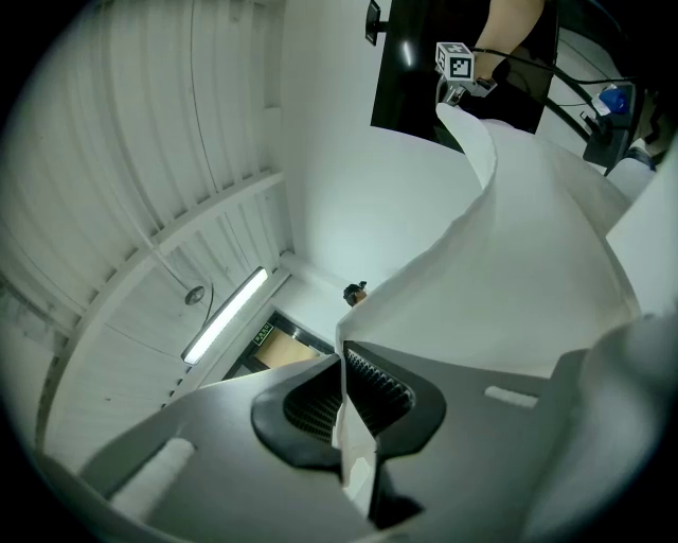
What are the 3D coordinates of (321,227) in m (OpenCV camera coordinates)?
(-0.244, -0.478, 1.889)

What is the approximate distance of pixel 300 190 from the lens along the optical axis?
1643 millimetres

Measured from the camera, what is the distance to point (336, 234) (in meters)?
1.857

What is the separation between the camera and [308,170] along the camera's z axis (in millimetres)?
1424

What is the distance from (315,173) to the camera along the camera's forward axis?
1.417 meters

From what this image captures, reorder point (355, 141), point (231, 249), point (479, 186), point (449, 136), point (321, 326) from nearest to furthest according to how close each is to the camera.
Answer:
point (449, 136) → point (479, 186) → point (355, 141) → point (231, 249) → point (321, 326)

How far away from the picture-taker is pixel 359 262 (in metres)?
1.982

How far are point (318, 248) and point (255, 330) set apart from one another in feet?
5.214

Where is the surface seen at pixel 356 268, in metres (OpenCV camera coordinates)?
(0.194, 0.024, 2.090)

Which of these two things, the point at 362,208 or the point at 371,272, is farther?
the point at 371,272

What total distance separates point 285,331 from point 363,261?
1695 mm

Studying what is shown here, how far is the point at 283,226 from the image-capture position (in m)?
2.211

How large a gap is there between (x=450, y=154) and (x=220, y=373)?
349.9cm

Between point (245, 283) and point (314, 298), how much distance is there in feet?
4.009

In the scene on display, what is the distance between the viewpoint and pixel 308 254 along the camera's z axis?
2.393 m

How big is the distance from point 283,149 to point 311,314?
215.7cm

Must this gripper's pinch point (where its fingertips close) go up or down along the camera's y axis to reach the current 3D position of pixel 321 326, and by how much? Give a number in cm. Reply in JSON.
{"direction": "down", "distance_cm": 81.1}

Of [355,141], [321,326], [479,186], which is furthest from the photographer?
[321,326]

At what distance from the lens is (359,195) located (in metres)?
1.385

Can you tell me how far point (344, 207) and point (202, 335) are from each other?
5.840 feet

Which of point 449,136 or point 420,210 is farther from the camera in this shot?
point 420,210

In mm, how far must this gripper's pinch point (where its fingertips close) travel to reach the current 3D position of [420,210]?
1364

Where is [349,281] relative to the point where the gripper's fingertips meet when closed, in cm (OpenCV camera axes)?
(10.2, 16.3, 225.6)

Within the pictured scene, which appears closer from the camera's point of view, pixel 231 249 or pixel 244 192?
pixel 244 192

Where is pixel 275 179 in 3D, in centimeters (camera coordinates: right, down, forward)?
(-70.2, -93.3, 151.7)

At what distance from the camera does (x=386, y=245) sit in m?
1.616

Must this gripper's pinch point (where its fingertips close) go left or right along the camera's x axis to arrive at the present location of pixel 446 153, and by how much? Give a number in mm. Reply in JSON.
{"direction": "right", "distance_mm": 694}
